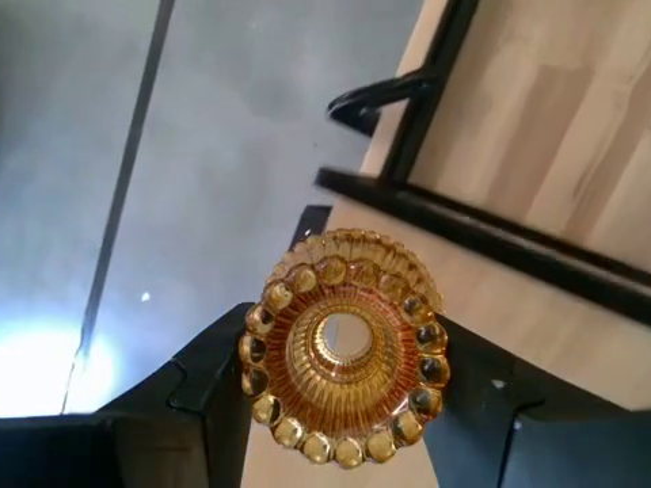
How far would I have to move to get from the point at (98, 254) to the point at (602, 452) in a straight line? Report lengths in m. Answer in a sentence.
The segment joining the point at (98, 254) and the point at (602, 452) has a length of 2.02 m.

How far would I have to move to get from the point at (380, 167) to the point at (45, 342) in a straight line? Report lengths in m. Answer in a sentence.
The segment joining the point at (380, 167) and the point at (45, 342) has a length of 2.21 m.

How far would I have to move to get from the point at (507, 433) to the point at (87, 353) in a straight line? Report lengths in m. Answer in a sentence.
The segment joining the point at (507, 433) and the point at (87, 353) has a length of 2.17 m.

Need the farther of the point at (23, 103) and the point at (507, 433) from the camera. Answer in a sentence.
From the camera's viewpoint, the farther of the point at (23, 103) and the point at (507, 433) is the point at (23, 103).

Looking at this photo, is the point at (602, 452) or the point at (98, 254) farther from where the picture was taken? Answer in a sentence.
Between the point at (602, 452) and the point at (98, 254), the greater distance from the camera belongs to the point at (98, 254).

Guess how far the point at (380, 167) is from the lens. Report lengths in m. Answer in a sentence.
Along the camera's viewing axis, the point at (380, 167) is 0.38 m out.

